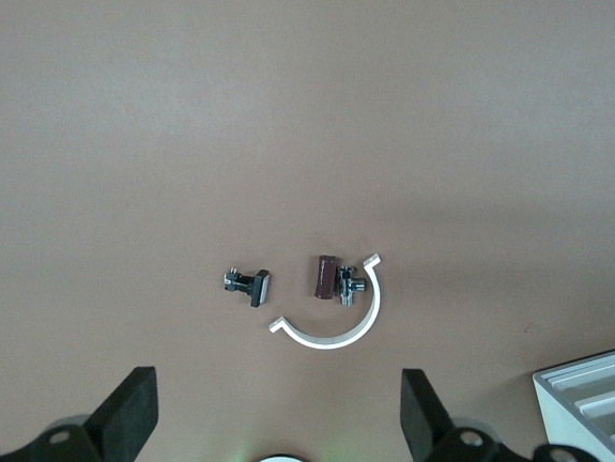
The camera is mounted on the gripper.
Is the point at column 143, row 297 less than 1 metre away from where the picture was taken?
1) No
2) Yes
2
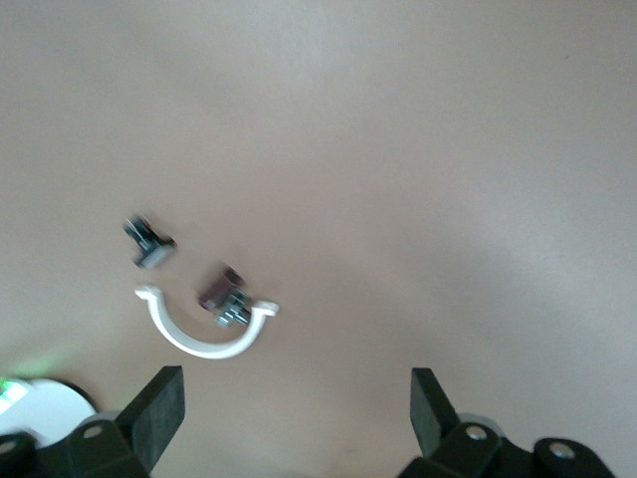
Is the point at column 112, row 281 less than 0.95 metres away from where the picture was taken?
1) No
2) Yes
2
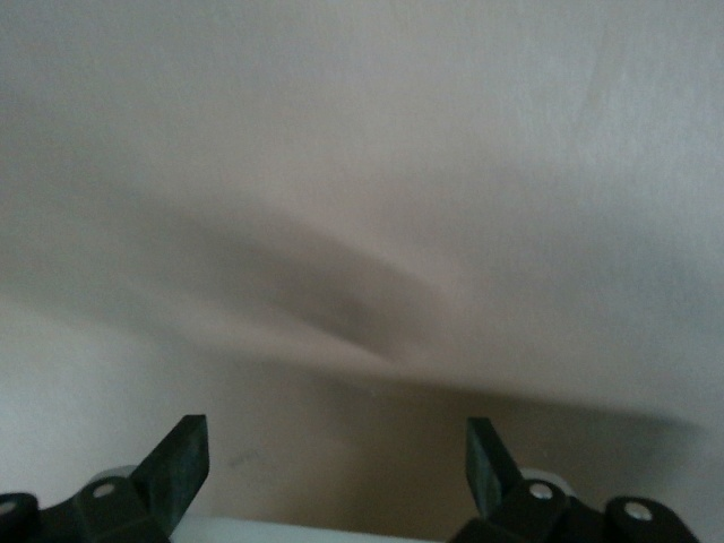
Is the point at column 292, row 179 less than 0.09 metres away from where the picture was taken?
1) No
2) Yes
1
